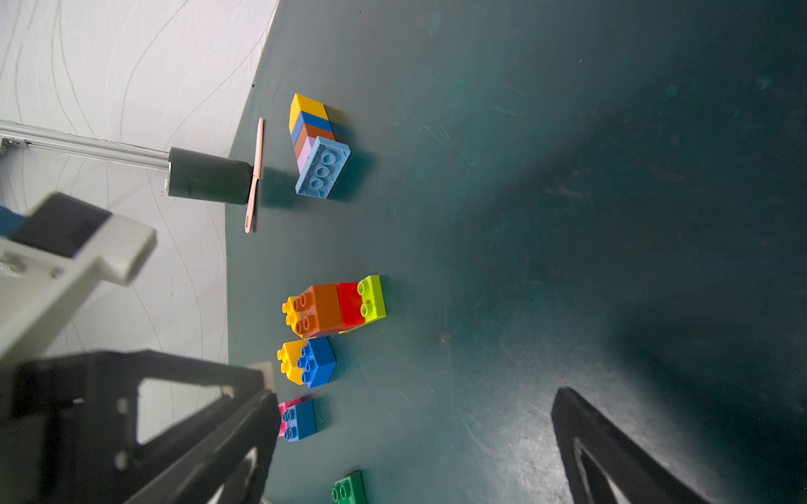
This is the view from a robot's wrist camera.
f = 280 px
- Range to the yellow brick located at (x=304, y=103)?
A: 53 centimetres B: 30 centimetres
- B
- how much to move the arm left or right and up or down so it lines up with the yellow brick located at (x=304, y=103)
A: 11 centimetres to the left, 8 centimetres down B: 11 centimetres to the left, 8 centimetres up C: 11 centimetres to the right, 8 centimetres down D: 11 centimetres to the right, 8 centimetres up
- B
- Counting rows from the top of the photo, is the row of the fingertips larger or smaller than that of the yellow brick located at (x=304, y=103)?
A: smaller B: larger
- B
